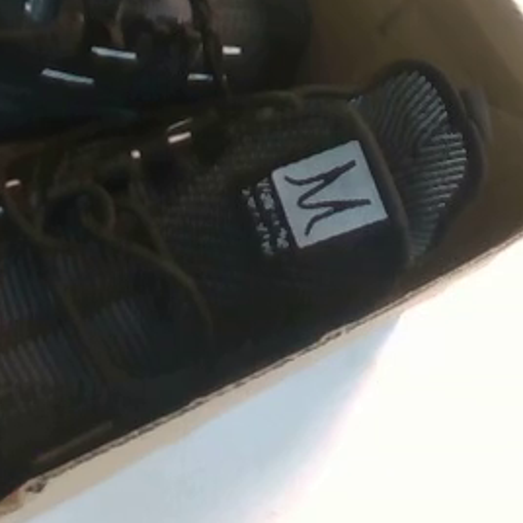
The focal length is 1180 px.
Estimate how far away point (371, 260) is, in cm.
35.1
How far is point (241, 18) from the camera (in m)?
0.46
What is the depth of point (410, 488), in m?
0.46
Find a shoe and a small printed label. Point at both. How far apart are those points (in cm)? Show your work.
Shoe: at (14, 313), depth ≈ 31.5 cm
Small printed label: at (326, 192), depth ≈ 34.2 cm
Offset across the image ≈ 8.8 cm
Depth offset = 34.2 - 31.5 = 2.7 cm
Total distance = √(offset across the image² + depth offset²) = √(8.8² + 2.7²) = 9.2 cm
